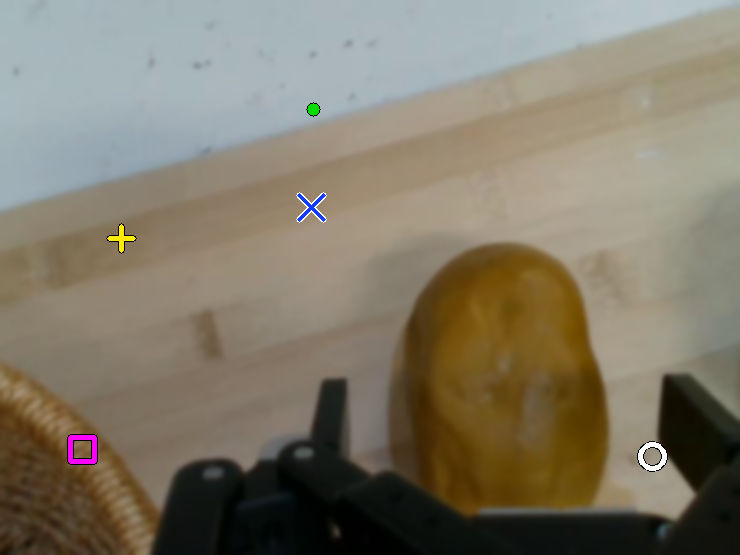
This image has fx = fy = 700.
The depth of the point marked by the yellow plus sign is 0.291m.
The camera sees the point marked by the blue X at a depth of 0.291m.
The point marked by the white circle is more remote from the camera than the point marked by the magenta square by 0.064m.
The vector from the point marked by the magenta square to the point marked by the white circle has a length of 0.183m.
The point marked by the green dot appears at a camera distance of 0.335m.
